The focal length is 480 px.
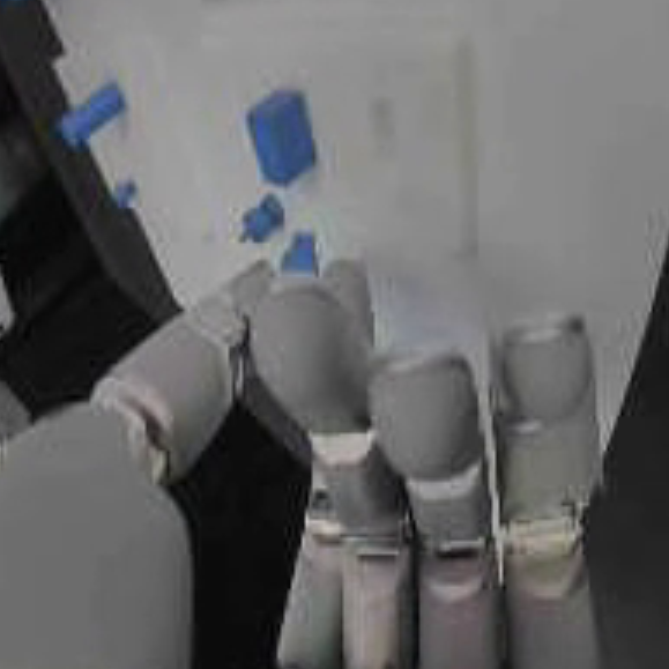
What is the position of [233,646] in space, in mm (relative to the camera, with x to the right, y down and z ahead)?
(-141, 364, 611)

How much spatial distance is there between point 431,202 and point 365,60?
39 mm

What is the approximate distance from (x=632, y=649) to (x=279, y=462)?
2.155 ft

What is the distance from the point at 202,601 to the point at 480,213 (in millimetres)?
680

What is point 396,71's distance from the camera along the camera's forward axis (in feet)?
0.41

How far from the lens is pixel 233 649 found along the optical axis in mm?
607

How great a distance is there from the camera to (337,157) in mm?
158

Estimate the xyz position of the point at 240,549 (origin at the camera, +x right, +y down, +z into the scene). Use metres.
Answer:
(-0.146, 0.273, 0.703)

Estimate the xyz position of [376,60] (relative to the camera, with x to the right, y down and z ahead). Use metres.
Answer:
(0.013, -0.062, 0.127)

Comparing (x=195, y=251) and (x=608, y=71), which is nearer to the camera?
(x=608, y=71)

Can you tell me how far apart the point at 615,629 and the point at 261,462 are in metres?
0.67

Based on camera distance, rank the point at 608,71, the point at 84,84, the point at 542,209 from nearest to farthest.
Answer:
the point at 608,71 → the point at 542,209 → the point at 84,84

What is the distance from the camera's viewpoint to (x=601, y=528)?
0.551 ft

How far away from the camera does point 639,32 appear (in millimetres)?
85

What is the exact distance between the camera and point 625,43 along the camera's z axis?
0.09 m

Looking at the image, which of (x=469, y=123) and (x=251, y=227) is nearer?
(x=469, y=123)

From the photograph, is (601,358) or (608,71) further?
(601,358)

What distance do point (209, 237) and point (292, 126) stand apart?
0.16 meters

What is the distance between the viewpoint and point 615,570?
0.560 feet

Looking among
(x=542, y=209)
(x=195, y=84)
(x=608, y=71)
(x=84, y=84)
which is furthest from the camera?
(x=84, y=84)

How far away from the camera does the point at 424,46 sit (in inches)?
4.56

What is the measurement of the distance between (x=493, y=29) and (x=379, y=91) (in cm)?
3.6

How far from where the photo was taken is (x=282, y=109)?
5.73 inches
